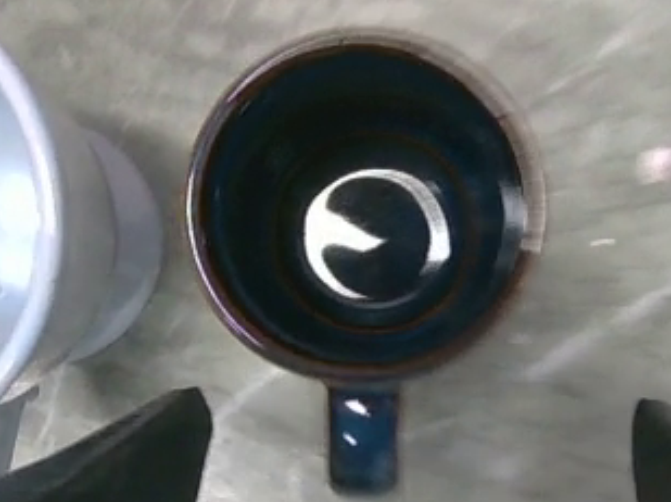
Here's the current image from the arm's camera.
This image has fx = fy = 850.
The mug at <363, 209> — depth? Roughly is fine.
About 22 cm from the camera.
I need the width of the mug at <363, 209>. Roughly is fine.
About 6 cm across.
